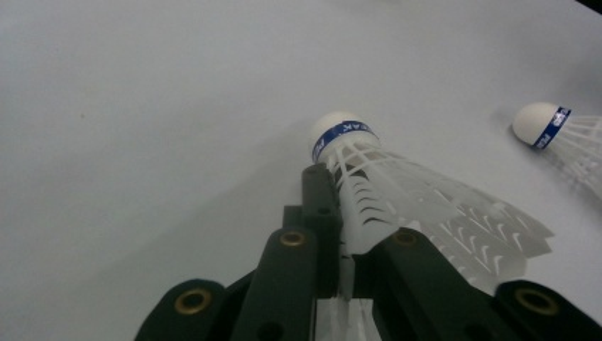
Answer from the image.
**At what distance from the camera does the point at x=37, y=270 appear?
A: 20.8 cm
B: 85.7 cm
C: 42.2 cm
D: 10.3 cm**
D

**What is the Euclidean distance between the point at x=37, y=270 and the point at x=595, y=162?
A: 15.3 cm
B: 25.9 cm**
B

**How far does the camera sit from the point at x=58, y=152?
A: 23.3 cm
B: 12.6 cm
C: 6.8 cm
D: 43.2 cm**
B

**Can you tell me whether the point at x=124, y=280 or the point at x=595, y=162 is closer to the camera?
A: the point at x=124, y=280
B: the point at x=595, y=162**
A

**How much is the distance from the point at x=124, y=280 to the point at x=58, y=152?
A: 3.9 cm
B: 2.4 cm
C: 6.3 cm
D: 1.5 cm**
C

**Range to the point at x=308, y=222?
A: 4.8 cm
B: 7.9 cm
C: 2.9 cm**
B

